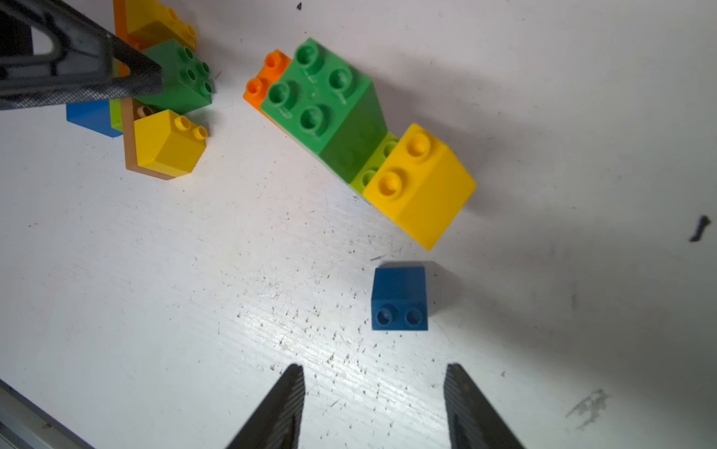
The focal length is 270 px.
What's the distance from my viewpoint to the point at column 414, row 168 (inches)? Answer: Roughly 4 in.
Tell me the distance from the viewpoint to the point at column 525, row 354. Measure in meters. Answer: Roughly 0.16 m from the viewpoint.
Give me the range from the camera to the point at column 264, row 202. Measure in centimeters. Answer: Its depth is about 21 cm.
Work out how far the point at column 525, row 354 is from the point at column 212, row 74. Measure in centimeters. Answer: Somewhere around 29 cm.
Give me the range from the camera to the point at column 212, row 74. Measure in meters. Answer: Close to 0.23 m.
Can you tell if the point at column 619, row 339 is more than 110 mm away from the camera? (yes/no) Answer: Yes.
